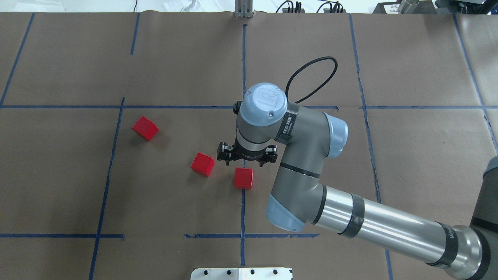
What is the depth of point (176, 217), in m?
0.771
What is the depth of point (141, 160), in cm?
83.1
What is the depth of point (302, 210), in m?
0.469
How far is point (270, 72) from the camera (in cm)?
94.6
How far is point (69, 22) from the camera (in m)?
1.019
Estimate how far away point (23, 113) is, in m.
0.884
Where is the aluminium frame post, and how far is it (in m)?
(242, 8), 0.992 m
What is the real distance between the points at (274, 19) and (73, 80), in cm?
74.4
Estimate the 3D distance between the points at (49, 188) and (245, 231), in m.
0.584
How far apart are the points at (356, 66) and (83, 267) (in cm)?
104.0
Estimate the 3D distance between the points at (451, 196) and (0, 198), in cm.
131.2
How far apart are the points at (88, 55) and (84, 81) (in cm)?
10.9
